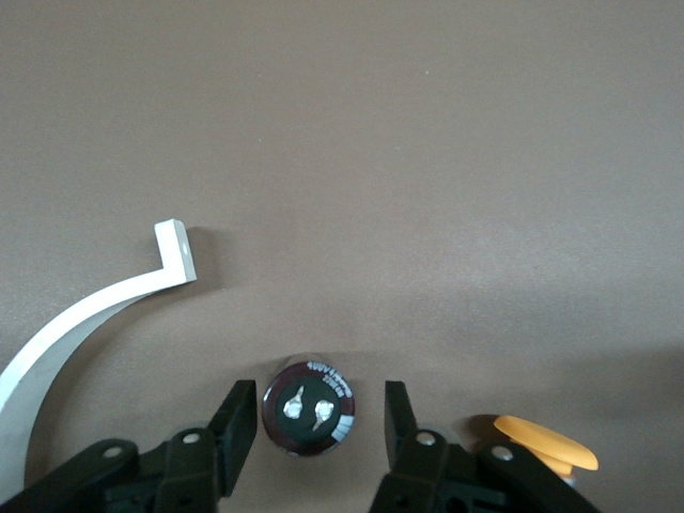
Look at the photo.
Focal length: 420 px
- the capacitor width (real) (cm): 3.0
